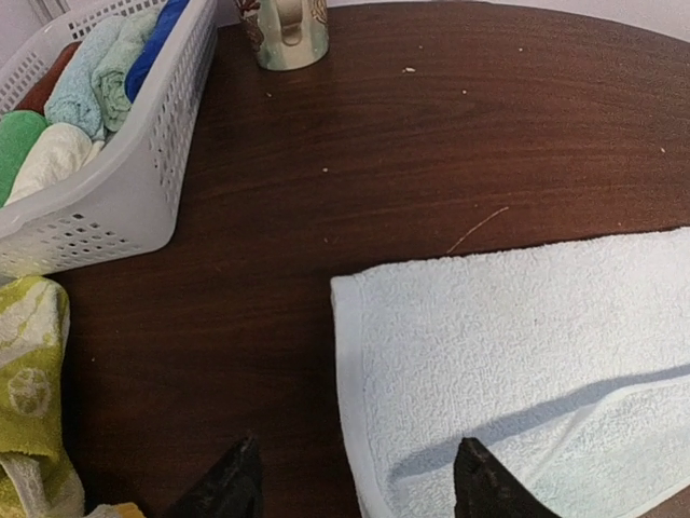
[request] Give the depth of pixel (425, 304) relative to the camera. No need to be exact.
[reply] 18 centimeters
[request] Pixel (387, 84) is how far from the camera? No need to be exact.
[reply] 28 centimeters
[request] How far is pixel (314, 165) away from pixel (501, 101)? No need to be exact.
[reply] 17 centimeters
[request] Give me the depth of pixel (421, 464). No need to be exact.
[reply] 15 centimeters
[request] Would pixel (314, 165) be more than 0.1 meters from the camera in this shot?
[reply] Yes
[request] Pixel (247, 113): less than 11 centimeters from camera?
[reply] No
